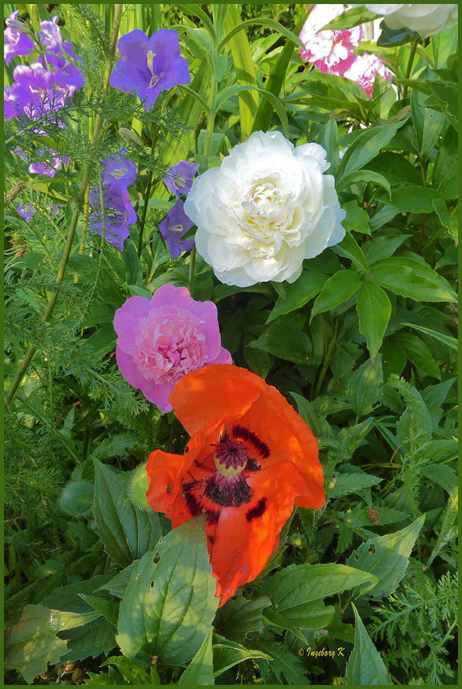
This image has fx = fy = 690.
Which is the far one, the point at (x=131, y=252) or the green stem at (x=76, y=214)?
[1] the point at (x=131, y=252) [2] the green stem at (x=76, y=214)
[1]
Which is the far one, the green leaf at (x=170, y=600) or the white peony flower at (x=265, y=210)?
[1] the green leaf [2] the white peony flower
[2]
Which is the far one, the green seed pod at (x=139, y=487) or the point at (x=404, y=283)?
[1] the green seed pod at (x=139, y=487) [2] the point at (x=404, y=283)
[2]
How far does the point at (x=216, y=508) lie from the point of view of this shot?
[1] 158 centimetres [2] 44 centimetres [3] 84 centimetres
[2]
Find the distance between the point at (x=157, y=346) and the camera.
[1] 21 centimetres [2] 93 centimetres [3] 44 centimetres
[3]
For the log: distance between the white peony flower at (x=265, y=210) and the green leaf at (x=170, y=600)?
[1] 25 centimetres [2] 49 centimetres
[1]
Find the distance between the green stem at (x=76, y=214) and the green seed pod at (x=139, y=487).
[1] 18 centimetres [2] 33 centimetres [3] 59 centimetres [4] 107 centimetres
[1]
